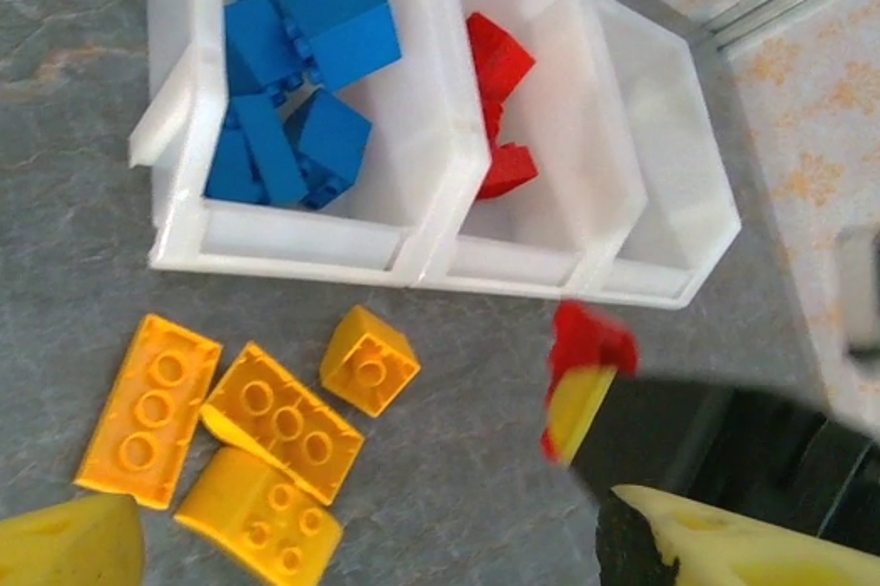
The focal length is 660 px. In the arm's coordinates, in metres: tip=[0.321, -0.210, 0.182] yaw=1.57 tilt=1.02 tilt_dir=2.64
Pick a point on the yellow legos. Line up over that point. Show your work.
Yellow legos: at (250, 436)
Where the gripper would land: (65, 539)
Error right in the image: about 0.057 m
Error up in the image: about 0.037 m
Image right, in the arm's axes = (cos(yaw), sin(yaw)) = (cos(1.57), sin(1.57)) = (0.001, 1.000)
Image up, in the arm's axes = (-sin(yaw), cos(yaw)) = (-1.000, 0.001)
Move = error right * image right + error up * image up = 0.057 * (0.001, 1.000) + 0.037 * (-1.000, 0.001) = (-0.037, 0.057) m
Goal = tip + move = (0.321, -0.210) + (-0.037, 0.057) = (0.284, -0.153) m
Distance to move = sqrt((-0.037)^2 + 0.057^2) = 0.068 m
Already lined up (within 0.02 m)? 0.068 >= 0.02, so no
